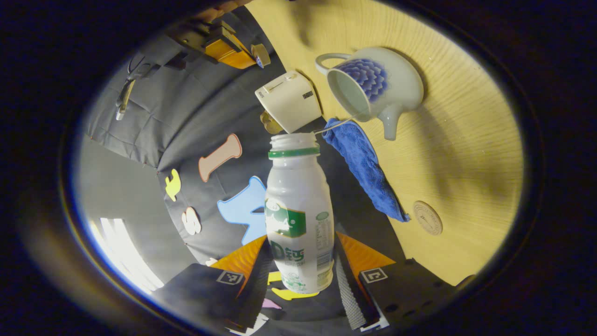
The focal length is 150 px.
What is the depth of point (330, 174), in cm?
57.0
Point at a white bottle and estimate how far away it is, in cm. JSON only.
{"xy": [299, 217], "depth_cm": 9.4}
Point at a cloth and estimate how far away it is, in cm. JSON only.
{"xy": [345, 136], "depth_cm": 41.7}
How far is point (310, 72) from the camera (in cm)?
34.3
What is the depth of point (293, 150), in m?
0.097
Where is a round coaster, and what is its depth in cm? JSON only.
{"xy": [423, 210], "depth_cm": 22.0}
